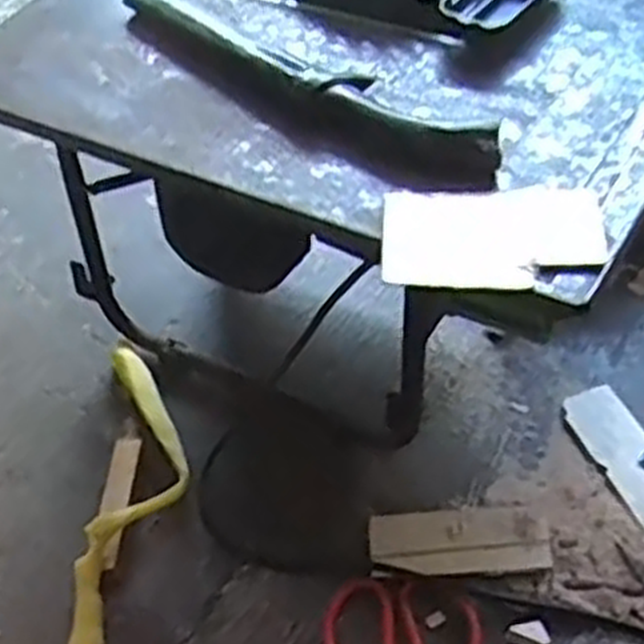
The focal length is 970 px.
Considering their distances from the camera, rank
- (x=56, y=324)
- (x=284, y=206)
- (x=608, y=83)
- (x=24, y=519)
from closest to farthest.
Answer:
1. (x=284, y=206)
2. (x=608, y=83)
3. (x=24, y=519)
4. (x=56, y=324)

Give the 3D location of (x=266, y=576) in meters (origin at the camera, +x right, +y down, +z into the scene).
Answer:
(-0.040, 0.181, 0.679)

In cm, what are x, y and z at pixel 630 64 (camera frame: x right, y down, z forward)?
(19.9, -16.6, 65.7)

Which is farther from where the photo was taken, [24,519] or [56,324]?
[56,324]

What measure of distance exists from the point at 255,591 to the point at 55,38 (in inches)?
16.73

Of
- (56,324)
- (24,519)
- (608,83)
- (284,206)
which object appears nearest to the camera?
(284,206)

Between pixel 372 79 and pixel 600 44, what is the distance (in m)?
0.15

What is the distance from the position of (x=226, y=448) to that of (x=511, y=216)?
30.8 cm

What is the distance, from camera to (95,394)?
2.597 feet

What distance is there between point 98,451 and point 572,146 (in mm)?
414

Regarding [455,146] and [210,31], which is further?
[210,31]

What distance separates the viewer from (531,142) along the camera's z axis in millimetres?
609

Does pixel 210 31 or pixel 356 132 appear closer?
pixel 356 132

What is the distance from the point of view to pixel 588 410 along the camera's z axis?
2.449 feet

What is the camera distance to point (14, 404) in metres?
0.80

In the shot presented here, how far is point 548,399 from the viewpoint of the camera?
779 mm

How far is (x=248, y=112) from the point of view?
63.8 centimetres

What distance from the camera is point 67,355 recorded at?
823 millimetres

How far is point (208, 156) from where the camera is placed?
2.017ft

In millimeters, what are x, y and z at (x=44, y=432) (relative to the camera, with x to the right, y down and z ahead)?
(-224, 89, 769)

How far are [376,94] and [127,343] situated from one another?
305 millimetres

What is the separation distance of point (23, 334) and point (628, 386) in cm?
51.1

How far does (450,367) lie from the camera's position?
80.3 centimetres
